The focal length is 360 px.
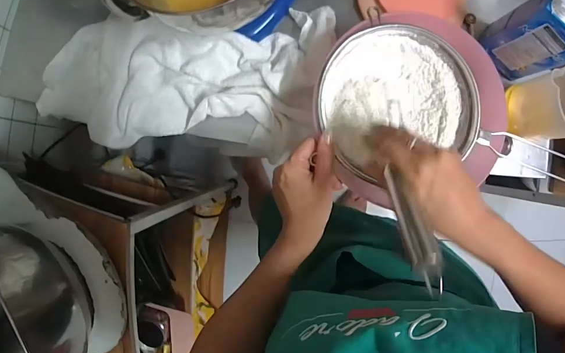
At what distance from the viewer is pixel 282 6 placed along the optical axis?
0.498 metres

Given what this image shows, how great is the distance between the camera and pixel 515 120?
464mm

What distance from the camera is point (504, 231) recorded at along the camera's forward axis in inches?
11.14

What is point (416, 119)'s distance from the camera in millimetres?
428

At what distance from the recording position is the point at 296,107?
48.7 cm

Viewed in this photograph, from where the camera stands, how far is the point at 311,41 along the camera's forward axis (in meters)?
0.464

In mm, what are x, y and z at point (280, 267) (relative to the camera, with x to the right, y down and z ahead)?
(-6, 96, 373)

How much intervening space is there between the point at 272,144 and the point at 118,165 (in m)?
0.659

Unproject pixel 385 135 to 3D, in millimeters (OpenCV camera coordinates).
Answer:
(97, -39, 328)

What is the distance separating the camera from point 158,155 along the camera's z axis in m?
1.232

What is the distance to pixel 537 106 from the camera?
0.442 meters

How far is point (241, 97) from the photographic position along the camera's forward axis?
48.3 centimetres

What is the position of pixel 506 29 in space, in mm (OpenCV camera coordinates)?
(304, -202, 395)
